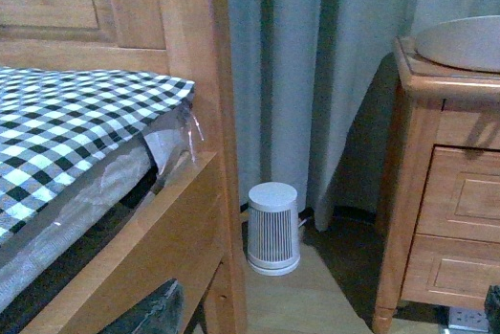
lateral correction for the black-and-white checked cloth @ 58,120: left
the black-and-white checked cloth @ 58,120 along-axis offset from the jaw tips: 219 millimeters
